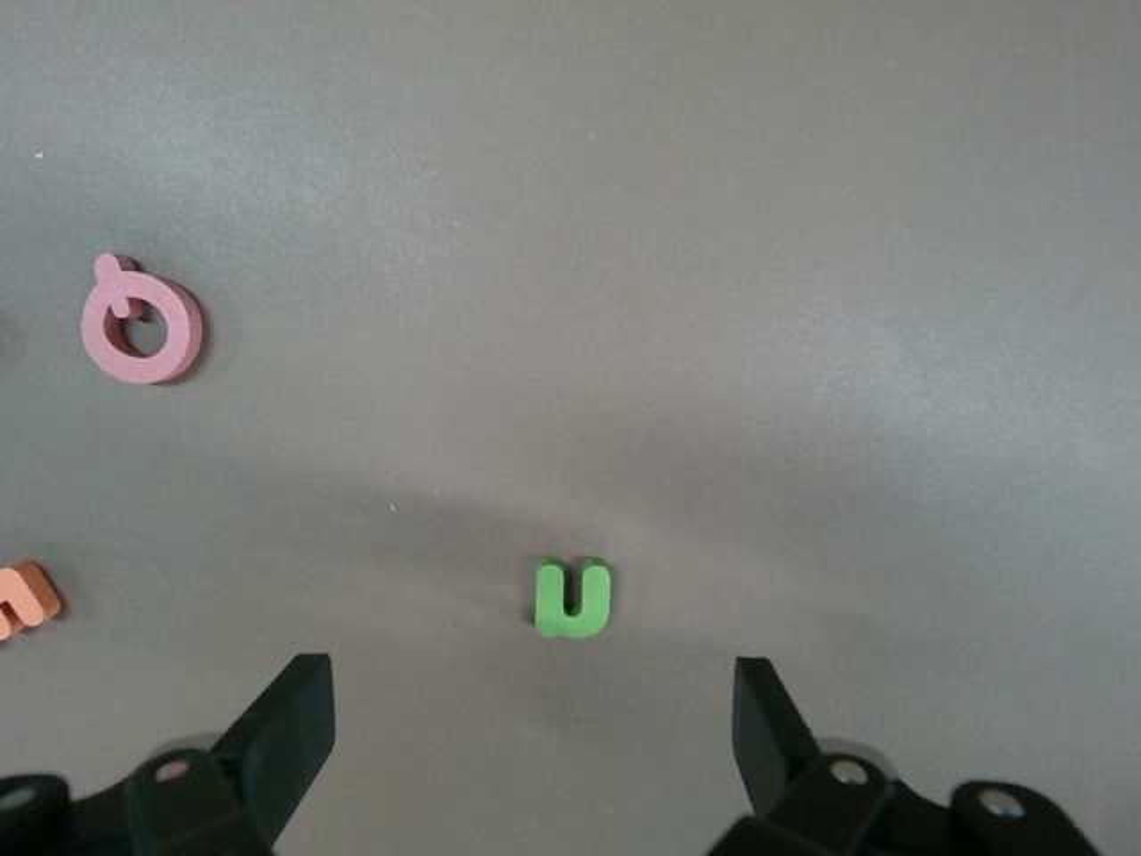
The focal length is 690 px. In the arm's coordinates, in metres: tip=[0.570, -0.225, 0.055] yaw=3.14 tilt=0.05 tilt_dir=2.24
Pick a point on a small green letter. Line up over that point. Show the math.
Small green letter: at (580, 619)
Where the gripper would land: (538, 611)
Error right in the image ≈ 0.013 m
Error up in the image ≈ -0.003 m
Image right, in the arm's axes = (cos(yaw), sin(yaw)) = (cos(3.14), sin(3.14)) = (-1.000, 0.002)
Image up, in the arm's axes = (-sin(yaw), cos(yaw)) = (-0.002, -1.000)
Move = error right · image right + error up · image up = 0.013 · (-1.000, 0.002) + (-0.003) · (-0.002, -1.000) = (-0.013, 0.003) m
Target = tip + move = (0.570, -0.225) + (-0.013, 0.003) = (0.557, -0.222) m
Length of the move = √((-0.013)² + 0.003²) = 0.013 m
Already lined up (within 0.02 m)? 0.013 < 0.02, so yes
